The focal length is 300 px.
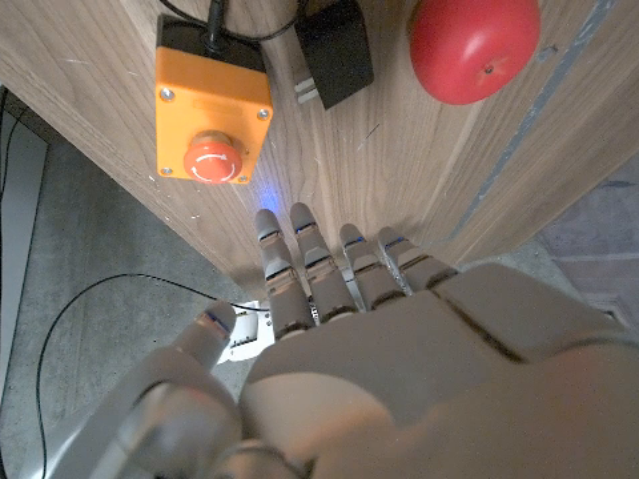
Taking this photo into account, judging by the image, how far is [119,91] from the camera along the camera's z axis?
225 mm

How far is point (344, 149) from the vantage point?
34.4cm

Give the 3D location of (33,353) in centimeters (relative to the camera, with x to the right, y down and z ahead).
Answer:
(-89.0, 32.6, 86.6)

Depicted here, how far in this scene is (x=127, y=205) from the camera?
3.432ft

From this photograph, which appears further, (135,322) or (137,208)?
(137,208)

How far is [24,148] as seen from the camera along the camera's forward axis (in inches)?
41.84

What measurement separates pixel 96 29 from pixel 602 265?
0.848 meters

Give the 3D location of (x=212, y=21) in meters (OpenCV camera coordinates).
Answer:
(-0.069, -0.128, 0.190)

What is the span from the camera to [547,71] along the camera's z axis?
31.5cm

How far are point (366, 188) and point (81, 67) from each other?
1.063ft

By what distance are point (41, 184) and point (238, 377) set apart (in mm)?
1049

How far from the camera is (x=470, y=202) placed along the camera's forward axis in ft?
1.773

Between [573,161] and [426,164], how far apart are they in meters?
0.268

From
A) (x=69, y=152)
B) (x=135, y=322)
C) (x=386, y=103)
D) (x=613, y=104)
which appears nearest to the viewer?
(x=386, y=103)

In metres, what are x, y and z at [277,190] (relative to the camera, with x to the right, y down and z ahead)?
(-0.055, -0.057, 0.381)

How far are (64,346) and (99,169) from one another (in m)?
0.606

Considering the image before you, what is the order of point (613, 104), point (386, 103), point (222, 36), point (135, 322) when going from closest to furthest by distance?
point (222, 36), point (386, 103), point (613, 104), point (135, 322)

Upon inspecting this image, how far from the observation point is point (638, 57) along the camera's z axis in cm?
32.9

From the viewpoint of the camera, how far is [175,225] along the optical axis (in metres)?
0.393

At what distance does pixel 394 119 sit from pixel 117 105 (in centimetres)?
25.9

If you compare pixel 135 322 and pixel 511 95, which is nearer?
pixel 511 95

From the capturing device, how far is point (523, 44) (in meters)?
0.197

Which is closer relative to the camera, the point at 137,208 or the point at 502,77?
the point at 502,77
